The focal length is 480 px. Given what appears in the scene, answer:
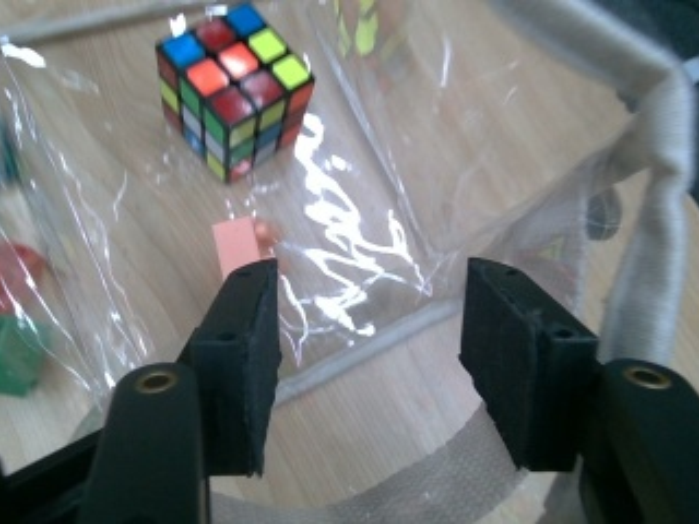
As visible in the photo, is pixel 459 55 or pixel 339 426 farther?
pixel 459 55

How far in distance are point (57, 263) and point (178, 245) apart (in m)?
0.059

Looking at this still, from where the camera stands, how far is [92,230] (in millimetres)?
242

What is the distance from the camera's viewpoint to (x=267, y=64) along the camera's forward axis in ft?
0.759

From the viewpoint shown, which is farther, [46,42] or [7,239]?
[46,42]

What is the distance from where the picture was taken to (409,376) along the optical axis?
0.264m

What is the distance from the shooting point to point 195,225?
0.256 meters

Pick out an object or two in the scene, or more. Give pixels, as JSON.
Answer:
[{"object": "small pink brick", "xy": [237, 247]}]

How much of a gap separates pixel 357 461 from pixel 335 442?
0.015 meters

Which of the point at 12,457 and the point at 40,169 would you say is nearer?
the point at 12,457

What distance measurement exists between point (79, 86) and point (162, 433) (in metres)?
0.271

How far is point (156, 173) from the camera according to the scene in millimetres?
259

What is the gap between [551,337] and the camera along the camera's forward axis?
7.2 centimetres

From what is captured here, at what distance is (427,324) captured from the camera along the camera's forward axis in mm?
272

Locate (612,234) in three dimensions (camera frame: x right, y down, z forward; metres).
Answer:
(0.181, -0.019, 0.333)

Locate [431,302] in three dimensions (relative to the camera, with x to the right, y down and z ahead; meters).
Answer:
(0.047, 0.023, 0.278)

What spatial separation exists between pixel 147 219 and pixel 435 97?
20.4 cm

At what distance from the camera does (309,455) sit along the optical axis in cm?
23.9
